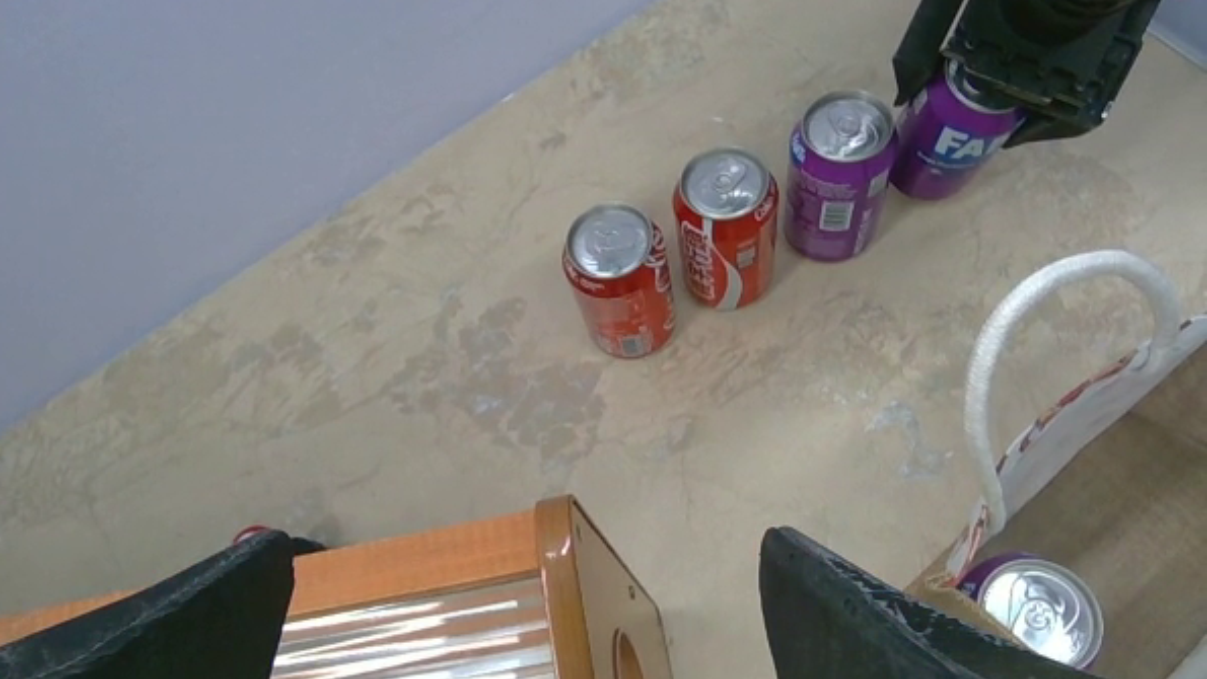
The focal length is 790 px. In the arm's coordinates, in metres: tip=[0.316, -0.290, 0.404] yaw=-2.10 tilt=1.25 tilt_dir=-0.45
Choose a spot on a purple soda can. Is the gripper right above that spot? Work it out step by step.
Purple soda can: at (844, 138)
Spot straight below the gripper: (607, 624)
Error right in the image ~ 0.126 m
Error up in the image ~ 0.305 m
Image right, in the arm's axes = (cos(yaw), sin(yaw)) = (cos(-2.10), sin(-2.10)) = (-0.505, -0.863)
Image up, in the arm's axes = (-sin(yaw), cos(yaw)) = (0.863, -0.505)
Move = error right * image right + error up * image up = 0.126 * (-0.505, -0.863) + 0.305 * (0.863, -0.505) = (0.200, -0.263) m
New position = tip + move = (0.316, -0.290) + (0.200, -0.263) = (0.516, -0.553) m
Length of the move = sqrt(0.200**2 + (-0.263)**2) = 0.330 m
Lined up (within 0.02 m)? 0.330 >= 0.02, so no
